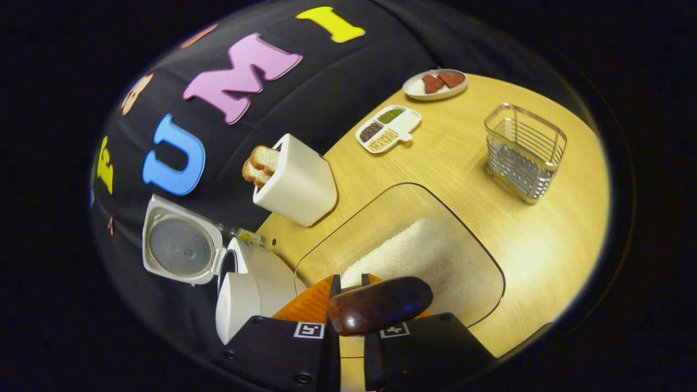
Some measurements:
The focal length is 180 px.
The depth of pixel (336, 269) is 303 millimeters.
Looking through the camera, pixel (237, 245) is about 314 millimeters away.
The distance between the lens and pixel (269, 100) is 455 millimeters.
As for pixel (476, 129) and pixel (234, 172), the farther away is pixel (234, 172).
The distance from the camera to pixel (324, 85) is 493 millimeters.
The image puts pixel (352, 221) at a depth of 344 millimeters.
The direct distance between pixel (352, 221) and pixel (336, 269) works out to 111 millimeters.
